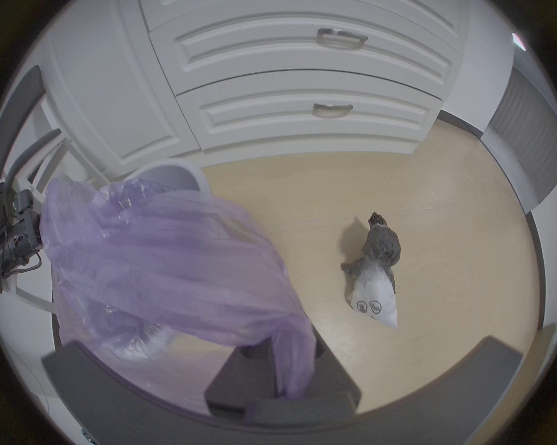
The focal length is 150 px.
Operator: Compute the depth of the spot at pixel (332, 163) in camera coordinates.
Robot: 455 millimetres from the camera.
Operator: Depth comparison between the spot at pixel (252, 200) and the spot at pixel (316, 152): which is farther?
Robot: My answer is the spot at pixel (316, 152).
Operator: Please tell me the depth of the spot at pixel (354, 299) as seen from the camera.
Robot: About 254 millimetres from the camera.
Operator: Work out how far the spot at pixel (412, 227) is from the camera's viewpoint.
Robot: It's 339 millimetres away.
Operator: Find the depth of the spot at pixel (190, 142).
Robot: 392 millimetres from the camera.
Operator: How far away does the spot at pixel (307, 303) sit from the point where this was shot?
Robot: That's 287 millimetres.
